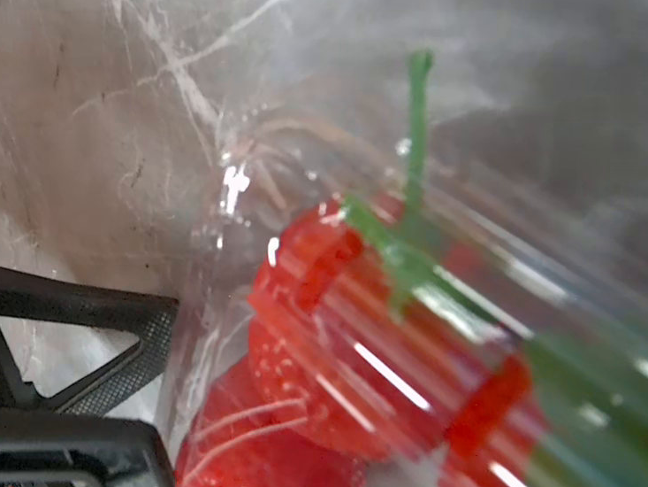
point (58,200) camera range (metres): 0.21
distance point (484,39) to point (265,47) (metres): 0.05
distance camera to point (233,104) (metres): 0.14
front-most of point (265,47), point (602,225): point (602,225)
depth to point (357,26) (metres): 0.12
